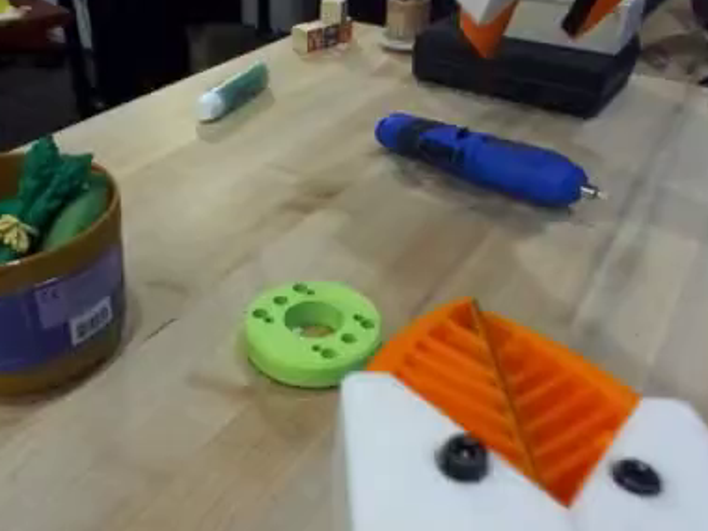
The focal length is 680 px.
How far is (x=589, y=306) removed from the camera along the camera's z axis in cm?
48.9

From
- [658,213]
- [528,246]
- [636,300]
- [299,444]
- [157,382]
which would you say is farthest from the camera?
[658,213]

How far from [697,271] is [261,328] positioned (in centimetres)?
34.0

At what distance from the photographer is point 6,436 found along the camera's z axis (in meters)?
0.361

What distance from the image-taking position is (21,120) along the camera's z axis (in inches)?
113.78

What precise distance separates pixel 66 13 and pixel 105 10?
3.907 feet

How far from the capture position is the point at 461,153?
62.4 cm

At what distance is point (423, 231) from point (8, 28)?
48.95 inches

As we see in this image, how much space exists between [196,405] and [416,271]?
0.203 meters

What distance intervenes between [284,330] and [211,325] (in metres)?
0.063

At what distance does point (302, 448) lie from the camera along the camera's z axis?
367 mm

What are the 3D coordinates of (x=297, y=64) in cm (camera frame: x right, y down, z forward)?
(-7.7, -26.7, 91.4)

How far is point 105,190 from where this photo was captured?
387mm

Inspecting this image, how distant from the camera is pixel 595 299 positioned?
496 millimetres

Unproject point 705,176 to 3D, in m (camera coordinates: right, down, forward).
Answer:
(0.331, -0.084, 0.671)

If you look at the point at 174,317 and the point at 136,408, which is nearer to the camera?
the point at 136,408

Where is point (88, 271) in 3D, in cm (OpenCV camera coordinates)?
(-14.5, 0.3, 36.2)

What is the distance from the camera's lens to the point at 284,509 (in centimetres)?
33.3

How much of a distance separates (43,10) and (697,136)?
4.442 feet

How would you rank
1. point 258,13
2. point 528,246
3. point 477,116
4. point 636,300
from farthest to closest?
point 258,13, point 477,116, point 528,246, point 636,300

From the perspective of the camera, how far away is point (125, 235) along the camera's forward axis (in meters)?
0.541

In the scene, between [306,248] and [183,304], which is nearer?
[183,304]

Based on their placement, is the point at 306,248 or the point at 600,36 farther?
the point at 600,36
